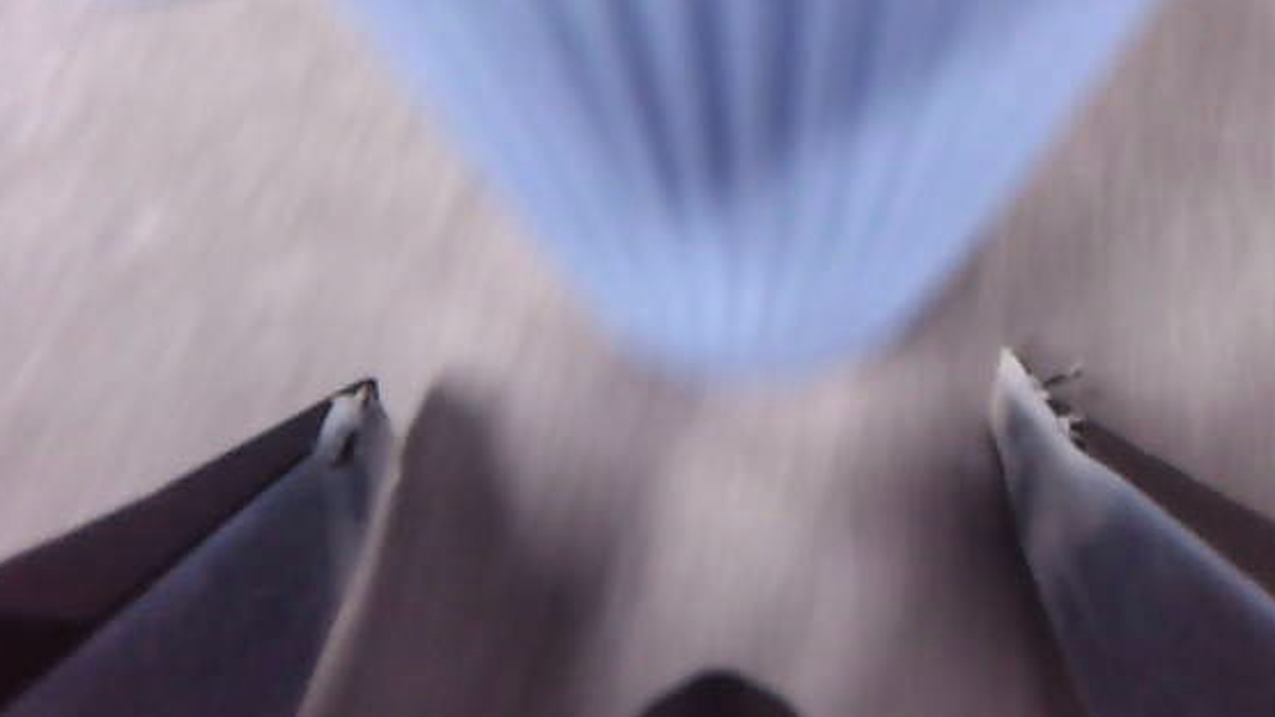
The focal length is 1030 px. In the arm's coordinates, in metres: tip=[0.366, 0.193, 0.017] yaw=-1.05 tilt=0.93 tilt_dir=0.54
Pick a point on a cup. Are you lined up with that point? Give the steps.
Cup: at (731, 125)
Where the gripper would land, going straight down: (701, 412)
Error right in the picture ≈ 0.004 m
Error up in the picture ≈ -0.008 m, ignoring height (the point only appears above the landing spot because of the viewpoint)
Picture right, in the arm's axes = (cos(yaw), sin(yaw)) = (cos(-1.05), sin(-1.05)) = (0.498, -0.867)
Picture up, in the arm's axes = (-sin(yaw), cos(yaw)) = (0.867, 0.498)
Move = error right × picture right + error up × picture up = 0.004 × (0.498, -0.867) + (-0.008) × (0.867, 0.498) = (-0.005, -0.007) m
New position = tip + move = (0.366, 0.193) + (-0.005, -0.007) = (0.361, 0.186) m
Distance to move = √((-0.005)² + (-0.007)²) = 0.009 m
Lined up (within 0.02 m)? 0.009 < 0.02, so yes
